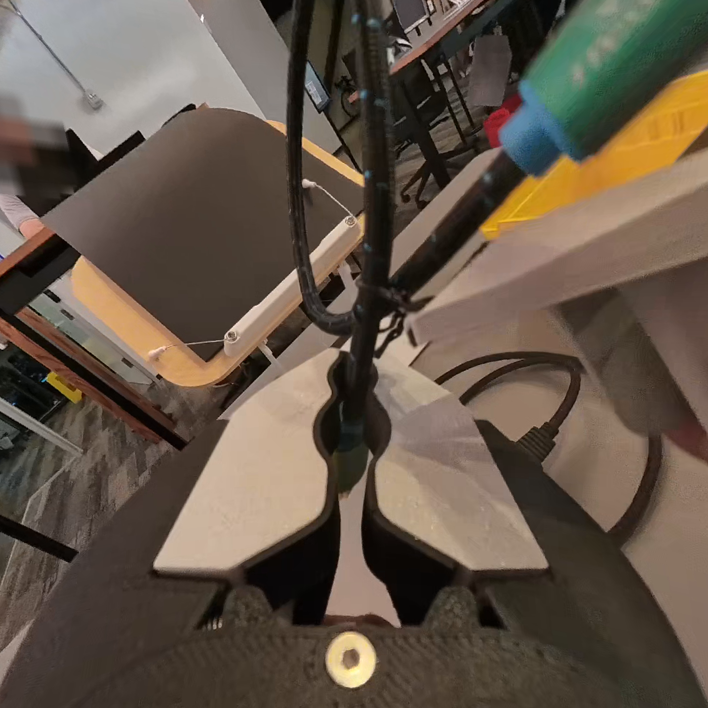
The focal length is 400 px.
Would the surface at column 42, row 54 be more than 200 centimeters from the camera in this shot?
yes
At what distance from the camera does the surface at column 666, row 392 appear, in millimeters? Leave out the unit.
96
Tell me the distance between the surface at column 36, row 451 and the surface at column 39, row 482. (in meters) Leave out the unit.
1.328
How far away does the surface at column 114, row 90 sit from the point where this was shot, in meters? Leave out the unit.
3.965
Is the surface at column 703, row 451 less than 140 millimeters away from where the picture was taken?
yes
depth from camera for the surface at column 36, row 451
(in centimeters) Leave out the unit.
484.0
